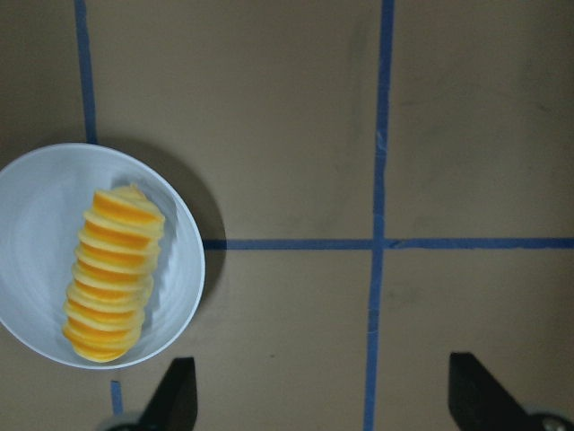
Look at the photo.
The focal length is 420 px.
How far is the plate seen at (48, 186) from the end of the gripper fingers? It's 308mm.
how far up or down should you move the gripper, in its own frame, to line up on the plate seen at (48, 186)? Move the gripper 60mm up.
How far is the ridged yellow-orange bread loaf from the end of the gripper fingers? It's 235mm.
